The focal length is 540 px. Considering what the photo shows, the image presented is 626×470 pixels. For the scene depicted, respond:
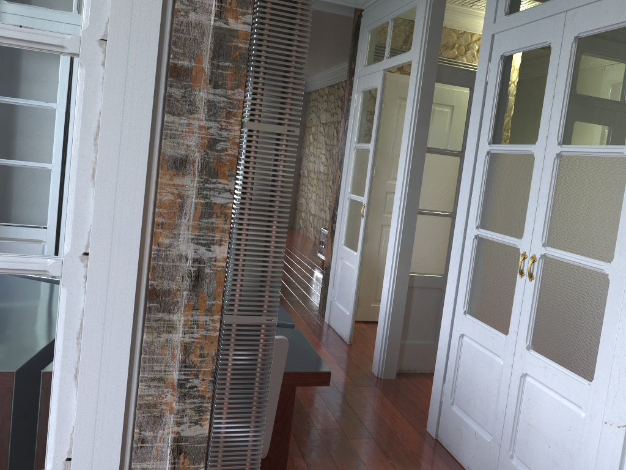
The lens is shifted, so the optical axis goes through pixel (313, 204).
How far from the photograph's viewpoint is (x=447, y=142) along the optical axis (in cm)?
378

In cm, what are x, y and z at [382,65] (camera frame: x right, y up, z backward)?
(53, 106, -415)

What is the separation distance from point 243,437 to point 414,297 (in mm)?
2837

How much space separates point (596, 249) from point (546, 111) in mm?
658

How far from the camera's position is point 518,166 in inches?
99.4

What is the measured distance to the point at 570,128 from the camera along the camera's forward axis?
223cm

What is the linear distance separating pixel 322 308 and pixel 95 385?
4075 mm

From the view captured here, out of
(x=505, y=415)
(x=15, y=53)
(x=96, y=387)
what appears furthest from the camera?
(x=505, y=415)

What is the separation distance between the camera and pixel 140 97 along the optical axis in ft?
3.47

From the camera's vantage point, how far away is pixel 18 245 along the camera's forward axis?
1.05 metres

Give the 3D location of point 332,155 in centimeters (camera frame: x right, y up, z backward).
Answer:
(34, 83, -915)

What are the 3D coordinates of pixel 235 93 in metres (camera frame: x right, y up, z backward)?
(-0.16, 0.22, -1.09)

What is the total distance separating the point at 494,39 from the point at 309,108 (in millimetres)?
8229

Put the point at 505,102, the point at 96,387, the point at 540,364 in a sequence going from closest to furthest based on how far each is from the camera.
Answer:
the point at 96,387, the point at 540,364, the point at 505,102

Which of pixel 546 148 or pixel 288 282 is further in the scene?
pixel 288 282

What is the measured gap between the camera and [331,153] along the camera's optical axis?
9.20 m

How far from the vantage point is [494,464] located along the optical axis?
247cm

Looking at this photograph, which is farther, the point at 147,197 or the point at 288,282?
the point at 288,282

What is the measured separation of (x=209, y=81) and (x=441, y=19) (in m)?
2.86

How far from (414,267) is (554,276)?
1.62 m

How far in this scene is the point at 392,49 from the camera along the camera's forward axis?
4.05m

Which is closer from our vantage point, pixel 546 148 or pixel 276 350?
pixel 276 350

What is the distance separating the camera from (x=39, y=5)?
1015mm
